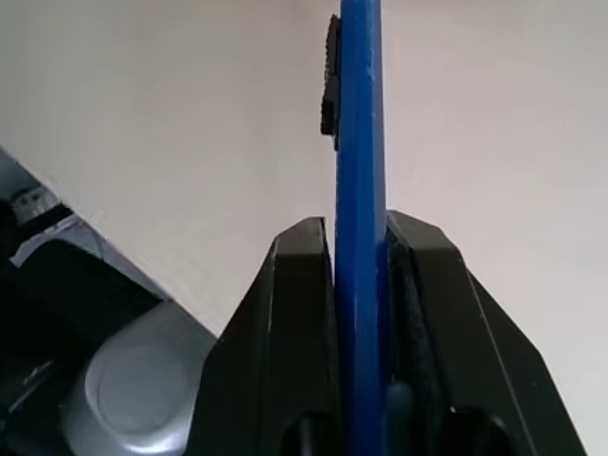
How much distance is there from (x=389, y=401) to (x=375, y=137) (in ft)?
0.123

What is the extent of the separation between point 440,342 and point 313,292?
0.054ft

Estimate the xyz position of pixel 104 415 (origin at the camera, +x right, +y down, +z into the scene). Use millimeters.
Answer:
(-126, 118, 370)

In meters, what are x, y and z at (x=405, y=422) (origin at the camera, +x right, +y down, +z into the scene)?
(0.011, 0.022, 0.065)

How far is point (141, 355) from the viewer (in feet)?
1.187

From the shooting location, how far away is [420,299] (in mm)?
68

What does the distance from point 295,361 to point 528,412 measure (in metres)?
0.025

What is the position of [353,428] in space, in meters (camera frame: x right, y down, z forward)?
(0.006, 0.023, 0.065)

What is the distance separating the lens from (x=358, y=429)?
0.214 feet

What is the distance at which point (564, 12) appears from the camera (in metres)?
0.164

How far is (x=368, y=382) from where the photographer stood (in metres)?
0.067

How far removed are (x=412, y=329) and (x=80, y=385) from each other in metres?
0.359

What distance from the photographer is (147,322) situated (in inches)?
14.44

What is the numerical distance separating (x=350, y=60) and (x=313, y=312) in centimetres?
4.1

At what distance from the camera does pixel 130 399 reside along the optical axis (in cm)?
36.5

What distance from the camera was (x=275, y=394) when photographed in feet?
0.196

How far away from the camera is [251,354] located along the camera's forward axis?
2.56 inches
